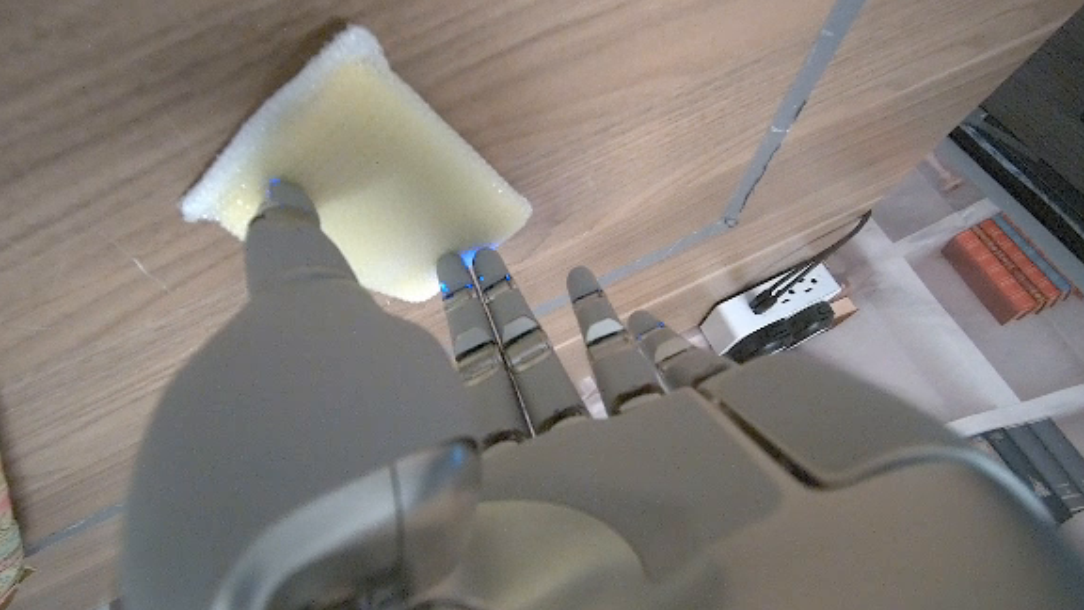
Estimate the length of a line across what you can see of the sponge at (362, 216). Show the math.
Real size ≈ 9.1 cm
Endpoints: (261, 108), (433, 292)
Size in the image = √((433 − 261)² + (292 − 108)²) = 252 px
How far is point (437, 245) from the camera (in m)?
0.171
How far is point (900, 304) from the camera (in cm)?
51.2
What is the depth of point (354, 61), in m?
0.112
